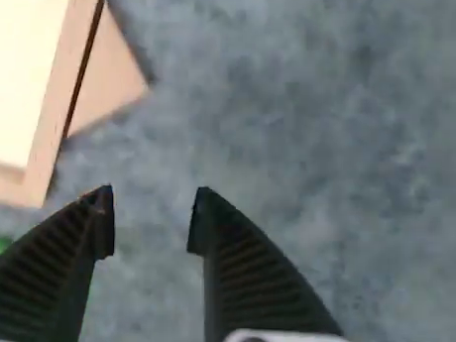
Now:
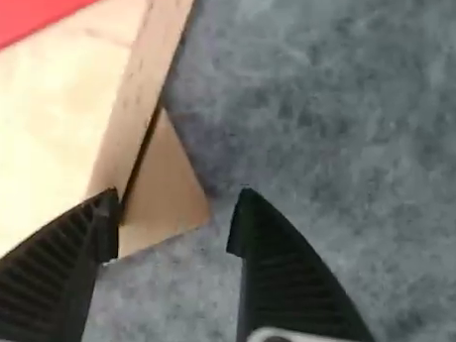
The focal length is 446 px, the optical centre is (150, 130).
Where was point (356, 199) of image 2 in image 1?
[261, 81]
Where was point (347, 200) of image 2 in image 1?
[254, 82]
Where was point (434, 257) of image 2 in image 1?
[330, 129]
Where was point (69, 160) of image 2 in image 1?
[37, 51]
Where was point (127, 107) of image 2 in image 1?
[77, 1]
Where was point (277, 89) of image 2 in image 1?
out of view
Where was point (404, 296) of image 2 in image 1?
[311, 165]
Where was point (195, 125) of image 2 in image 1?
[132, 22]
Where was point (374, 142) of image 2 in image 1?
[268, 31]
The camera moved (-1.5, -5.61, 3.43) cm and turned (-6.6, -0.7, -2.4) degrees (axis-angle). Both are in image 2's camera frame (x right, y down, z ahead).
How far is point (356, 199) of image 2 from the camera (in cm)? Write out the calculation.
Match in image 1: (261, 81)
Lens distortion: small
Without the rotation = (261, 81) rotated by (6.6, 0.7, 2.4) degrees = (272, 33)
Disparity in y = 33 - 199 = -166 px
Pixels from centre = 33 - 130 = -97 px
Depth = (focal length * move down - pixels from centre * move ahead) / disparity = (446 * (-5.61) - (-97) * 3.43) / (-166) = (-2502.06 - (-332.71)) / (-166) = -2169.35 / (-166) = 13.1 cm
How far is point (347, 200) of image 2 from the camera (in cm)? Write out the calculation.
Match in image 1: (254, 82)
Lens distortion: small
Without the rotation = (254, 82) rotated by (6.6, 0.7, 2.4) degrees = (265, 34)
Disparity in y = 34 - 200 = -166 px
Pixels from centre = 34 - 130 = -96 px
Depth = (focal length * move down - pixels from centre * move ahead) / disparity = (446 * (-5.61) - (-96) * 3.43) / (-166) = (-2502.06 - (-329.28)) / (-166) = -2172.78 / (-166) = 13.1 cm
